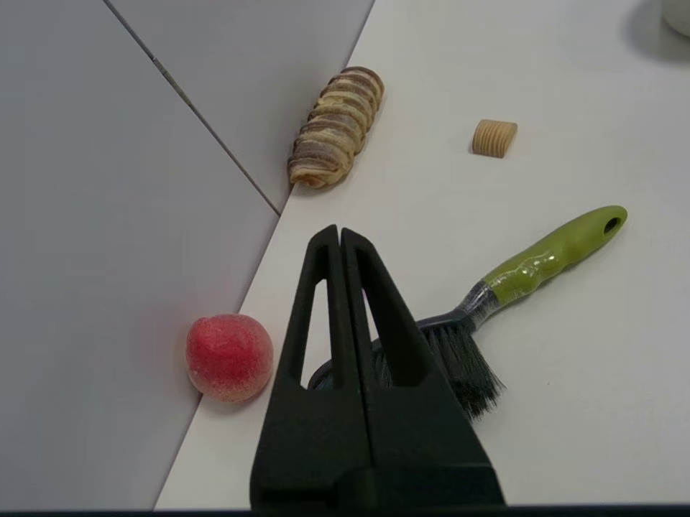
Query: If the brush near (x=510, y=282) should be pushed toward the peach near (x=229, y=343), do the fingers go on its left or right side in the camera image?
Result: right
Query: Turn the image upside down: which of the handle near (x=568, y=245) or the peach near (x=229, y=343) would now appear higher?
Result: the peach
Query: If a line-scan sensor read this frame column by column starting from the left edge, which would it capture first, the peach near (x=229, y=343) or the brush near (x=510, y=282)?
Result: the peach
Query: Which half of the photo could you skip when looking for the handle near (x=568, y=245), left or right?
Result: left
